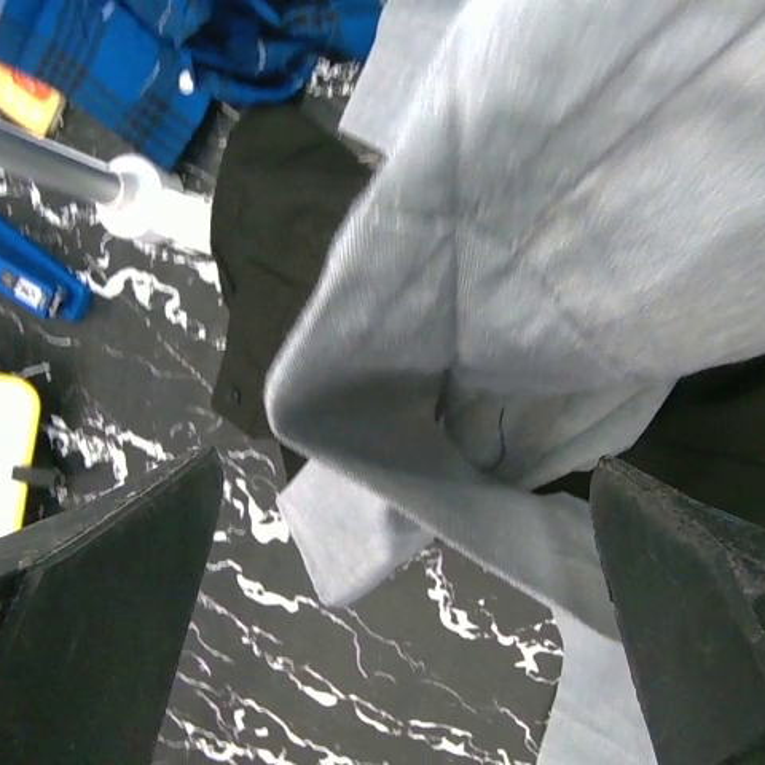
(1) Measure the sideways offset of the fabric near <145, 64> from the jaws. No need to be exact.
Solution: The lateral shift required before the jaws line up with the fabric near <145, 64> is 182 millimetres to the left.
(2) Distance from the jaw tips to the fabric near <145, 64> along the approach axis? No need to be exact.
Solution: The axial distance from the jaws to the fabric near <145, 64> is 359 millimetres.
